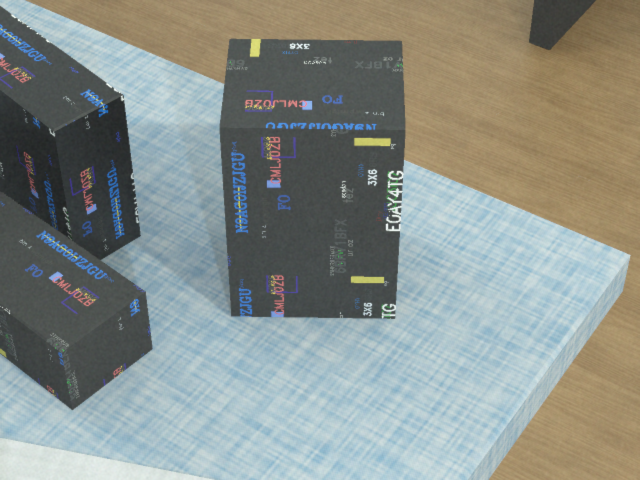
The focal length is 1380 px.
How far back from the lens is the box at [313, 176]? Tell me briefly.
Estimated at 57.4 centimetres.
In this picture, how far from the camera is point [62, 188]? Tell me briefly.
Maybe 61.7 centimetres.
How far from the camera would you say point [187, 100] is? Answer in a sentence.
That's 75.1 centimetres.
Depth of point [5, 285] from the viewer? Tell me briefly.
Around 59.5 centimetres.
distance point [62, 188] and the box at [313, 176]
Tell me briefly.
Roughly 12.0 centimetres in a straight line.
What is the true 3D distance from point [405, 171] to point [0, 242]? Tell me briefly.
Approximately 21.1 centimetres.
